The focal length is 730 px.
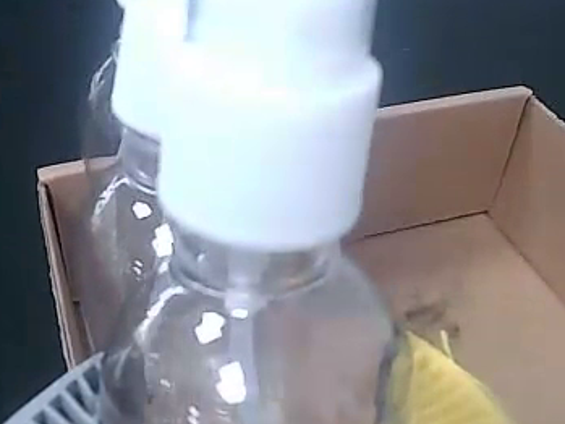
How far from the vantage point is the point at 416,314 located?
9.98 inches

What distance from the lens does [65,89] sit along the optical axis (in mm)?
336

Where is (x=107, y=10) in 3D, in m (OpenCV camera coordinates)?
(-0.093, -0.107, 0.391)

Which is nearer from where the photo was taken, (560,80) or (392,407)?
(392,407)

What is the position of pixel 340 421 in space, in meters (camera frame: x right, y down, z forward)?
(0.008, 0.028, 0.097)

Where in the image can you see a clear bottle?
(230,390)

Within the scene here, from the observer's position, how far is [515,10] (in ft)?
1.434

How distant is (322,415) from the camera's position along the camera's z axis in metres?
0.096

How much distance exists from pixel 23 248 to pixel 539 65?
10.94 inches

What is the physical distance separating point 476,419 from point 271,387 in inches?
1.28

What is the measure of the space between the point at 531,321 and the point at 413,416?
16.1 centimetres

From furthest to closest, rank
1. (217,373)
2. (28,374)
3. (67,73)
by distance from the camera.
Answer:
(67,73)
(28,374)
(217,373)

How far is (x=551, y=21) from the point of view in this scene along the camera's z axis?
43.0cm

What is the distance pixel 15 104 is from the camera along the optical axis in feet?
1.059

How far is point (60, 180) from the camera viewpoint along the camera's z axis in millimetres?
208

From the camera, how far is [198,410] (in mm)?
96

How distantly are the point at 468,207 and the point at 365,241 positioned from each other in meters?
0.043

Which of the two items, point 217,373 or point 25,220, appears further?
point 25,220
